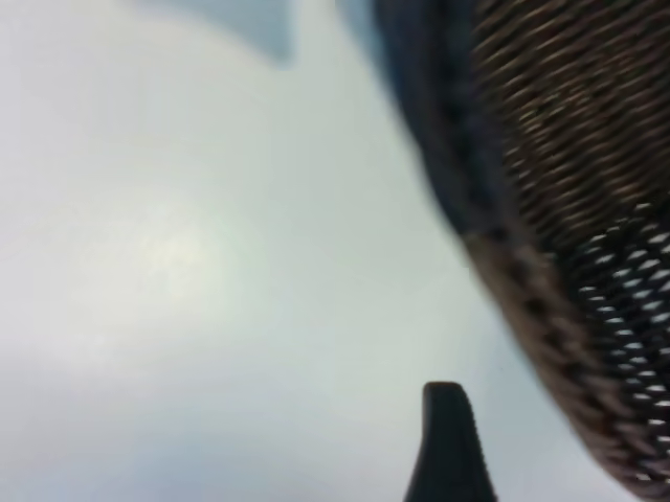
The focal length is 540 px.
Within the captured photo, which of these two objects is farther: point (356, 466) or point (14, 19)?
point (356, 466)

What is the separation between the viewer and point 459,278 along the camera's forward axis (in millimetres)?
285

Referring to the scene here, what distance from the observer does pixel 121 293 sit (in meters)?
0.255

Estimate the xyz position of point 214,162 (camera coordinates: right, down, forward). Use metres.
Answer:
(-0.056, -0.033, 0.238)

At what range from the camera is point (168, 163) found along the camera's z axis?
0.236m

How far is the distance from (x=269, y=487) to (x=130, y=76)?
0.787ft

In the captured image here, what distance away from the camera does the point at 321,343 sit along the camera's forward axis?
283 mm

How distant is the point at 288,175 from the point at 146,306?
94mm

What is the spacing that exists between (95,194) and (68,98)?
0.133ft

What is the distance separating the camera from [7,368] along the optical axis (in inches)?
10.21

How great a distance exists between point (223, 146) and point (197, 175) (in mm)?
17

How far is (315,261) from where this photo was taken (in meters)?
0.264

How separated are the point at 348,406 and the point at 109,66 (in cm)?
20.9

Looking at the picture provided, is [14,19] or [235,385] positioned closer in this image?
[14,19]

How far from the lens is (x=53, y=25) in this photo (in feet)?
0.683

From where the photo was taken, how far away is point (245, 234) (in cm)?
25.3

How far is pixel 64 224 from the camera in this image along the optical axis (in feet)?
0.778

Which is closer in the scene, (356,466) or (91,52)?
(91,52)

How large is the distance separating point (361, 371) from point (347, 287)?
55mm

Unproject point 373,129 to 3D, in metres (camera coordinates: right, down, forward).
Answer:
(0.014, -0.049, 0.245)

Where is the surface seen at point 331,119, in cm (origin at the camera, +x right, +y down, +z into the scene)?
(-0.5, -5.2, 23.9)
